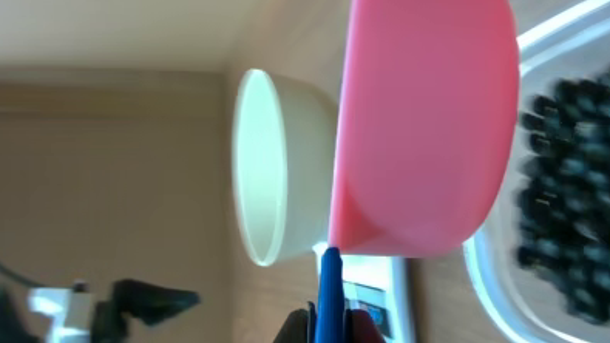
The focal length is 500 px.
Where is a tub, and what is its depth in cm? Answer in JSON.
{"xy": [584, 339], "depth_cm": 17.7}
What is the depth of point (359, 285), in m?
0.432
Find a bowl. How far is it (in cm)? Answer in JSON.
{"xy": [267, 167], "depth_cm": 50.5}
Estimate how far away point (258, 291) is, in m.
0.890
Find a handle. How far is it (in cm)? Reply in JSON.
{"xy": [329, 323], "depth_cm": 7.7}
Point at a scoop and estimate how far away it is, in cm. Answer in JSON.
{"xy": [422, 105], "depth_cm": 10.3}
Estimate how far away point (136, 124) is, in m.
1.119
